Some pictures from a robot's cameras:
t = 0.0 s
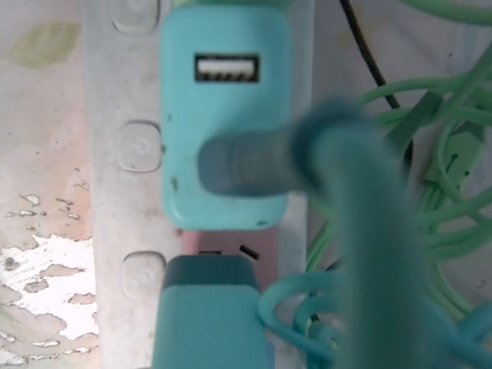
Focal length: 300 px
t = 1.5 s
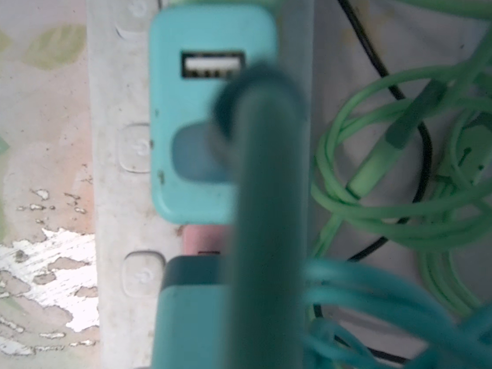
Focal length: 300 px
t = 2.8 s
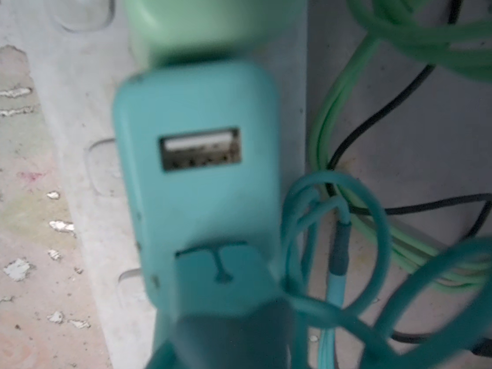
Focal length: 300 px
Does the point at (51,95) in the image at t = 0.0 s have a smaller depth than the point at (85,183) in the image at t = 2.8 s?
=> Nope
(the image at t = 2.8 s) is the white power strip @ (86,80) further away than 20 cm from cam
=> Nope
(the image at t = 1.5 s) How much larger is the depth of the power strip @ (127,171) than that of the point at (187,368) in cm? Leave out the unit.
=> 4.3
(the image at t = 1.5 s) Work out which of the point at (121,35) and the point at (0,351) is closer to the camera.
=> point at (121,35)
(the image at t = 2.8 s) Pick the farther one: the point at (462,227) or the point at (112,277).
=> point at (462,227)
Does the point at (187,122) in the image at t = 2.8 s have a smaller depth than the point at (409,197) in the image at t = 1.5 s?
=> Yep
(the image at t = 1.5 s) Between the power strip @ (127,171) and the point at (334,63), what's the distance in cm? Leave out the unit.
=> 9.8
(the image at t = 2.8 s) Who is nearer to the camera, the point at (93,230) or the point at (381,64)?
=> point at (93,230)
